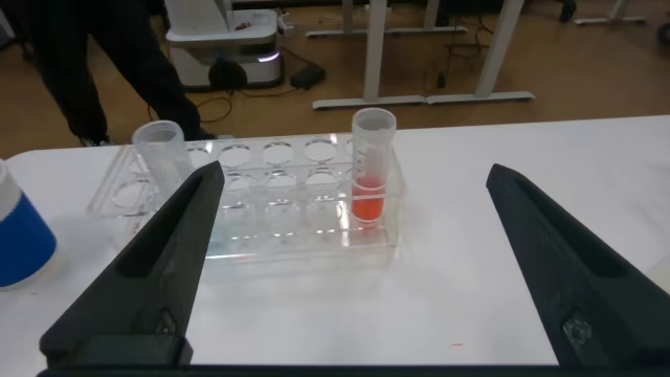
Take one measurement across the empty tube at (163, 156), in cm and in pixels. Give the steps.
Physical size ~ 2.8 cm
Edges: (147, 166), (185, 144)
Size in the image = sqrt((185 - 147)**2 + (166 - 144)**2) = 44 px
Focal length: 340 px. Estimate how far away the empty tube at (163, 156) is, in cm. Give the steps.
Distance = focal length * physical size / size in the image = 340 * 2.8 / 44 = 21.6 cm
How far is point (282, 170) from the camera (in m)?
0.276
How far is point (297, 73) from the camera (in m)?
1.911
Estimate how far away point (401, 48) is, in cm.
226.5
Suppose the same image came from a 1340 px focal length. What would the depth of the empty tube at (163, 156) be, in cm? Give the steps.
Distance = focal length * physical size / size in the image = 1340 * 2.8 / 44 = 85.3 cm
